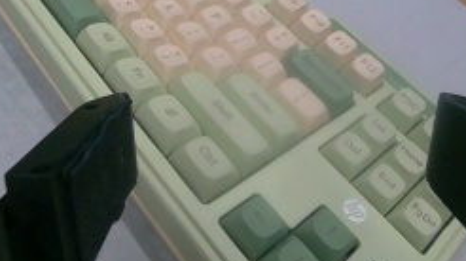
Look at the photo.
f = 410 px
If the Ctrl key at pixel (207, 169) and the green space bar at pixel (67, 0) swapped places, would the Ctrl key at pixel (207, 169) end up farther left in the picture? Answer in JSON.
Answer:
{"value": "yes"}
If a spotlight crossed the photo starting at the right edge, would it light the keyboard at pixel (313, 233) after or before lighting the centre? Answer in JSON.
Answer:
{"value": "before"}
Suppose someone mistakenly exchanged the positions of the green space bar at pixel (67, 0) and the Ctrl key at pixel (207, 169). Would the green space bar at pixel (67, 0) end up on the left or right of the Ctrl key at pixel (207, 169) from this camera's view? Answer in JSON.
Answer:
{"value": "right"}
